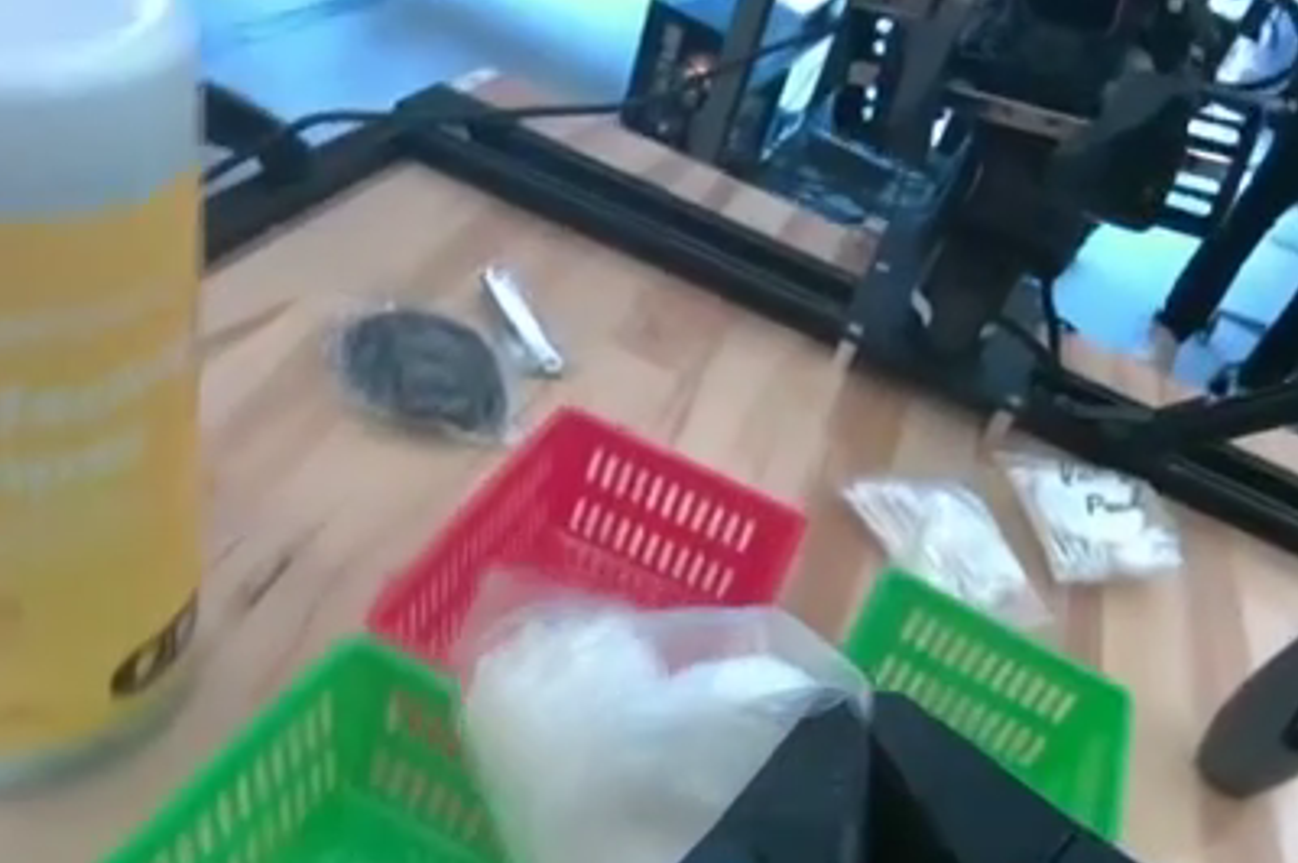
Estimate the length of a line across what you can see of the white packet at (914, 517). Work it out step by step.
Real span ≈ 10.4 cm
Opposite edges: (851, 483), (1030, 581)
Apparent span = √((1030 - 851)² + (581 - 483)²) = 204 px
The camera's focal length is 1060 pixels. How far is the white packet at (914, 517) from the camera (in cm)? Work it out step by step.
Depth = focal length · real span / apparent span = 1060 · 10.4 / 204 = 54.0 cm
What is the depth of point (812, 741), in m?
0.092
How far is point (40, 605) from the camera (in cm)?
26.4
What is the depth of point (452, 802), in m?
0.334
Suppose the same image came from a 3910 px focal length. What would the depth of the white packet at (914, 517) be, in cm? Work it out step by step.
Depth = focal length · real span / apparent span = 3910 · 10.4 / 204 = 199.3 cm
